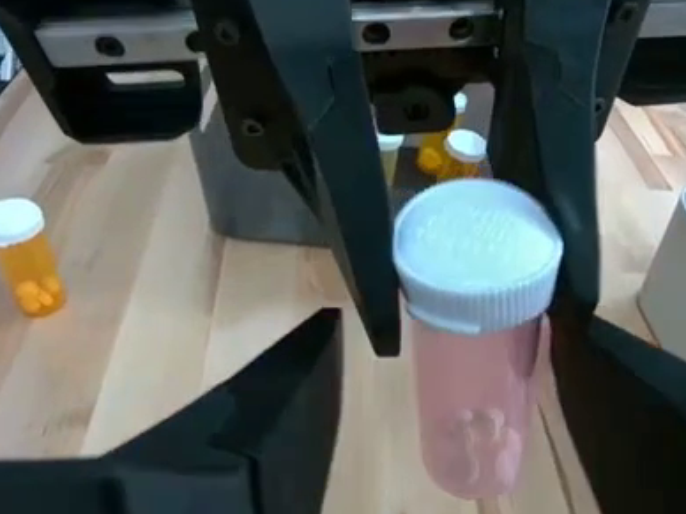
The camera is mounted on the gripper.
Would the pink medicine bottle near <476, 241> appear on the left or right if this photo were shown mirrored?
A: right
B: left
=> B
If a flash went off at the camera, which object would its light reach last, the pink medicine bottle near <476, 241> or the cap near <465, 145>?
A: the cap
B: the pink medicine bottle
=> A
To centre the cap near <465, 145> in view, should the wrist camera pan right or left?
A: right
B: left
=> A
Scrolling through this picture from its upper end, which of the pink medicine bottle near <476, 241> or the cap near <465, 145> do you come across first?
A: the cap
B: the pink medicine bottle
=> A
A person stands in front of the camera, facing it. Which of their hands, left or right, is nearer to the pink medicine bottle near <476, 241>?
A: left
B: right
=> A
